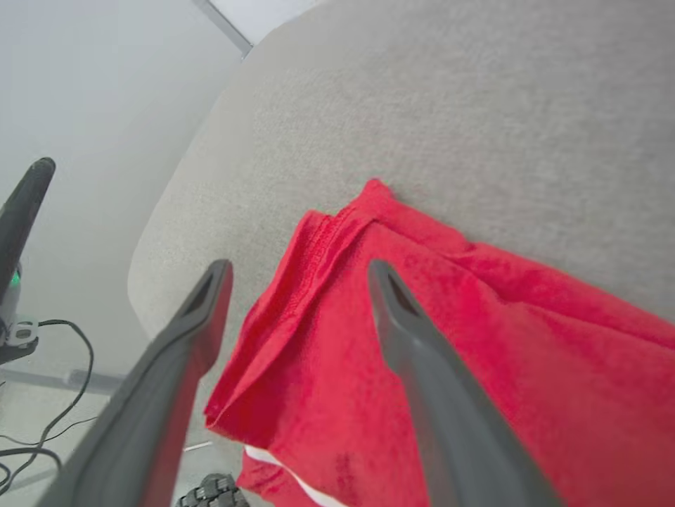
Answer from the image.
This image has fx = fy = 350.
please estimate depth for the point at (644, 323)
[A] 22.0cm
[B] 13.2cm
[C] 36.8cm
B
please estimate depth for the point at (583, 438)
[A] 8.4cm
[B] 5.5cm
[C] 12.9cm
C
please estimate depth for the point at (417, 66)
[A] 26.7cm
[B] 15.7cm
A
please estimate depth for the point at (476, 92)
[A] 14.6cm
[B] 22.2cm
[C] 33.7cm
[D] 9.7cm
B
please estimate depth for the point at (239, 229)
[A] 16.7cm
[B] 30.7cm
B
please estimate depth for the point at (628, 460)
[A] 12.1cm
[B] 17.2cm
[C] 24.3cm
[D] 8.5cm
A
